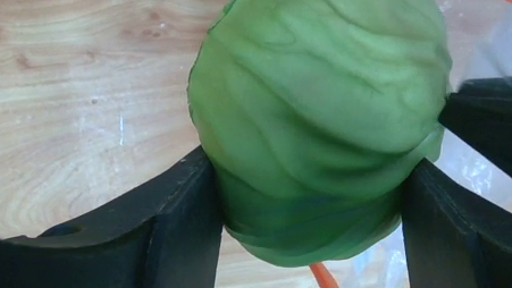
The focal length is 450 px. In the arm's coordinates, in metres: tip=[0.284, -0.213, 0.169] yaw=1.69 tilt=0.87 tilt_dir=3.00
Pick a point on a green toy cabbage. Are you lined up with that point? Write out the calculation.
Green toy cabbage: pixel (318, 78)
Going straight down, the gripper lands at: (250, 117)
Error right in the picture ≈ -0.012 m (measured in the arm's xy plane; from this camera angle, the point appears right of the landing spot)
Error up in the picture ≈ 0.026 m
Picture right, in the arm's axes = (cos(yaw), sin(yaw)) = (cos(1.69), sin(1.69)) = (-0.119, 0.993)
Picture up, in the arm's axes = (-sin(yaw), cos(yaw)) = (-0.993, -0.119)
Move = error right × picture right + error up × picture up = -0.012 × (-0.119, 0.993) + 0.026 × (-0.993, -0.119) = (-0.024, -0.015) m
New position = tip + move = (0.284, -0.213) + (-0.024, -0.015) = (0.260, -0.228) m
Distance to move = √((-0.024)² + (-0.015)²) = 0.028 m
Lined up (within 0.02 m)? 0.028 ≥ 0.02, so no
